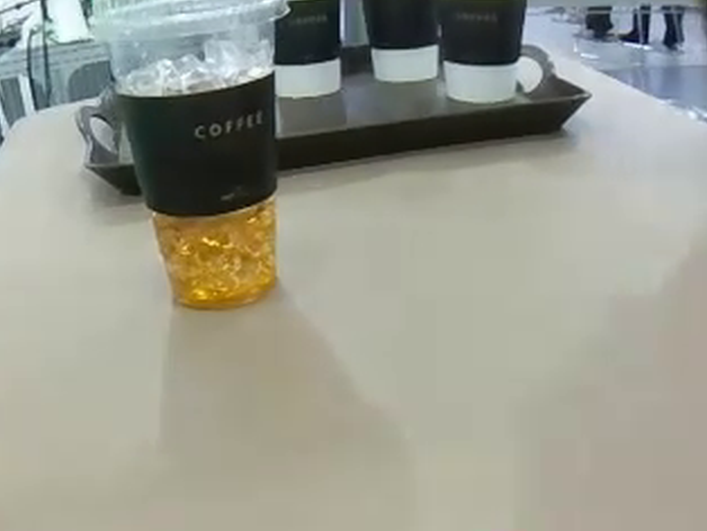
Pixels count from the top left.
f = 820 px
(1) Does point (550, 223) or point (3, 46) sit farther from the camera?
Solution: point (3, 46)
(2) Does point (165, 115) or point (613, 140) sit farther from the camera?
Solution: point (613, 140)
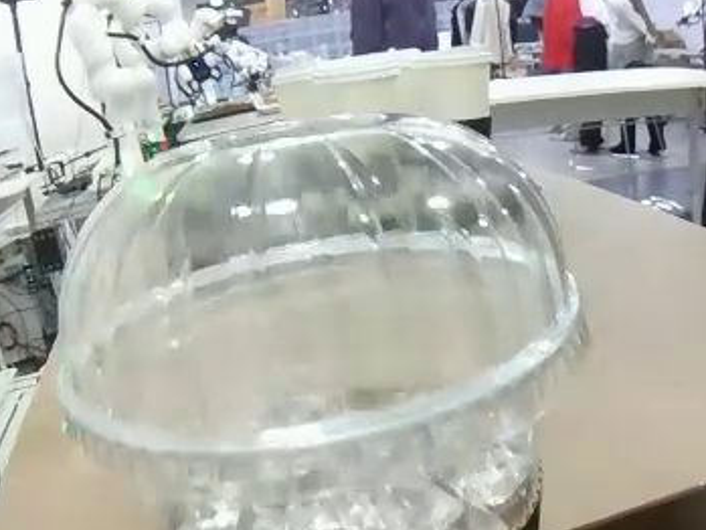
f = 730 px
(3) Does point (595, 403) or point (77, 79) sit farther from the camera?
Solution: point (77, 79)
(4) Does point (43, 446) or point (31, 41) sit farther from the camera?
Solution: point (31, 41)
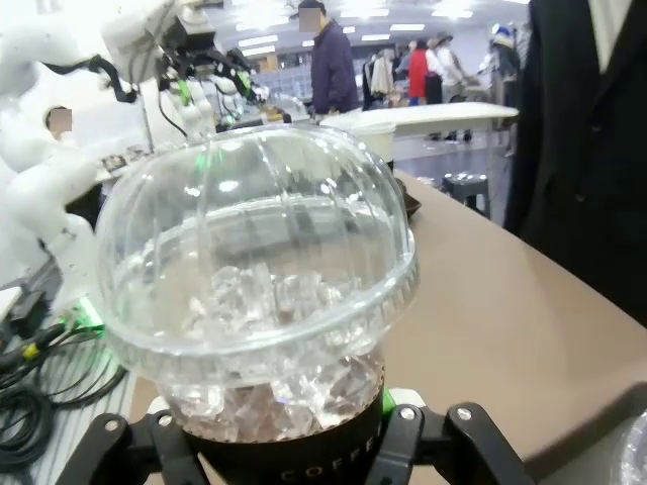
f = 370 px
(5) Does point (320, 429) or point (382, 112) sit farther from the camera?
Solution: point (382, 112)
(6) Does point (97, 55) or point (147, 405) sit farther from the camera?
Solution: point (97, 55)
